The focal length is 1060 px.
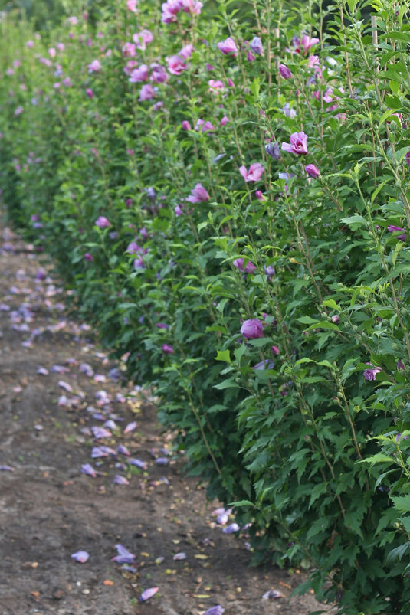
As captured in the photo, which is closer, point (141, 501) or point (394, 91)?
point (394, 91)

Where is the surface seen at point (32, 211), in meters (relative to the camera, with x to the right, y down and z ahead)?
(-1.45, -0.81, 8.95)

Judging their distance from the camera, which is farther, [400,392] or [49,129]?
[49,129]

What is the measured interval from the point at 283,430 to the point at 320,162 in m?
0.75

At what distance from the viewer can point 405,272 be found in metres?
2.11

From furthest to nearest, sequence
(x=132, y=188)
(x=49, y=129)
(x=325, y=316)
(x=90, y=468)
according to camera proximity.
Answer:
(x=49, y=129) > (x=90, y=468) > (x=132, y=188) > (x=325, y=316)

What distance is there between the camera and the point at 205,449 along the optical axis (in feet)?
13.2

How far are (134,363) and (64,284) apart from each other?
3172 millimetres

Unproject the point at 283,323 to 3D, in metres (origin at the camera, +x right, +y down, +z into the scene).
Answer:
(0.22, 0.04, 2.91)

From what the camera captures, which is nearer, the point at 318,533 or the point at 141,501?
the point at 318,533

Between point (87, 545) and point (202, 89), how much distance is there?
7.15ft

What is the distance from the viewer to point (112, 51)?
19.3 ft

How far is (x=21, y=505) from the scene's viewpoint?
210 inches

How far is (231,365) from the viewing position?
3.17 metres

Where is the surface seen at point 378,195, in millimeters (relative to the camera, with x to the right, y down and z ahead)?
(440, -283, 2649)

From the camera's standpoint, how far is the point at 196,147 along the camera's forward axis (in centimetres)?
394

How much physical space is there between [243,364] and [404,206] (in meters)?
1.15

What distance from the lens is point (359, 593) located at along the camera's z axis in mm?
2961

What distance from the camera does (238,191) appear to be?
3.47m

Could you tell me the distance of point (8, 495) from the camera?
5.46 meters

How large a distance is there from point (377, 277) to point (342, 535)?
2.72 feet

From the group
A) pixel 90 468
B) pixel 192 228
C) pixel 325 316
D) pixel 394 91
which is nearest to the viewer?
pixel 394 91

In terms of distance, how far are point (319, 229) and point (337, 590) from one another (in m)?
1.05
